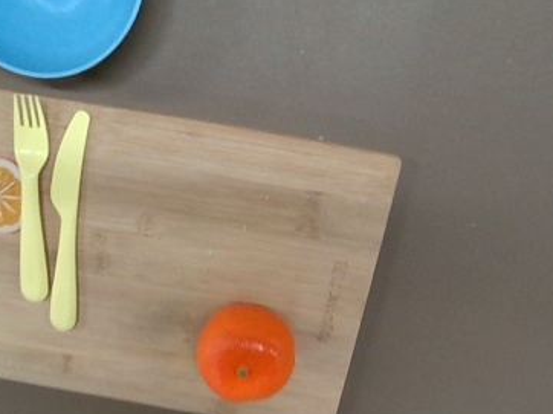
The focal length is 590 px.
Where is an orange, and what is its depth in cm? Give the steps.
Location: (245, 353)
Endpoints: (245, 303), (245, 401)
Apparent size = 401 - 303 = 98 px
True size ~ 7.4 cm
Distance from the camera = focal length * true size / apparent size = 590 * 7.4 / 98 = 44.6 cm
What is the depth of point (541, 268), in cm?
46.0
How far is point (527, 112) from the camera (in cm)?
42.2
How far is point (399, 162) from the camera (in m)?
0.429
